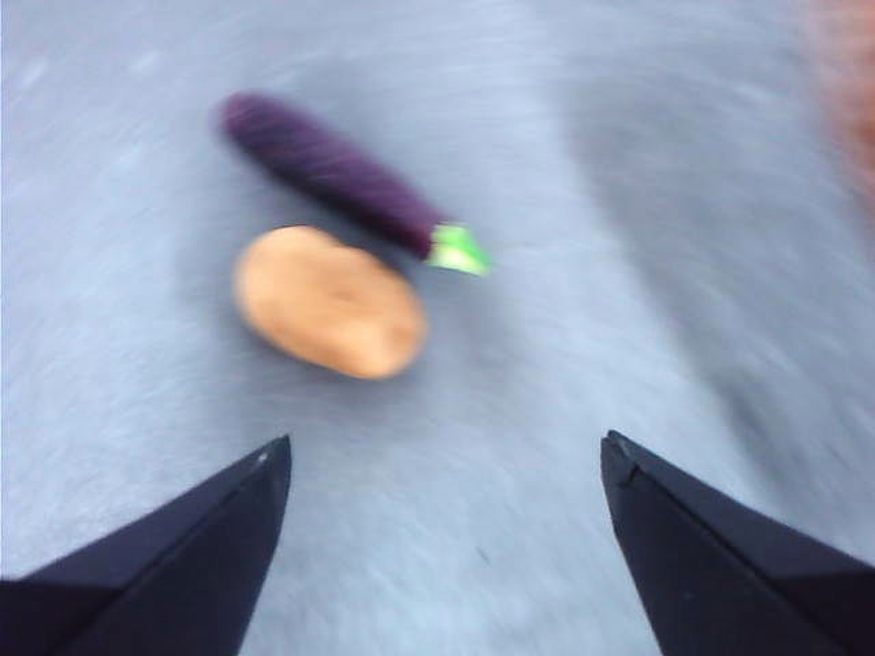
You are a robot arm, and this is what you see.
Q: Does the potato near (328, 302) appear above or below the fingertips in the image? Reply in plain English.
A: The potato near (328, 302) appears above the fingertips in the image.
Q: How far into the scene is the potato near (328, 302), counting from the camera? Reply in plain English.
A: Looks like 29.8 cm.
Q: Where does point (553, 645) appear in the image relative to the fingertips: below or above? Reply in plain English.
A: In the image, point (553, 645) is below the fingertips.
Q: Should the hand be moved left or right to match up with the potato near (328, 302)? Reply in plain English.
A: Left for the potato near (328, 302).
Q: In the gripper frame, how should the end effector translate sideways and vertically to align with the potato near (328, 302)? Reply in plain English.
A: Shift 5.7 cm to the left and 2.1 cm down.
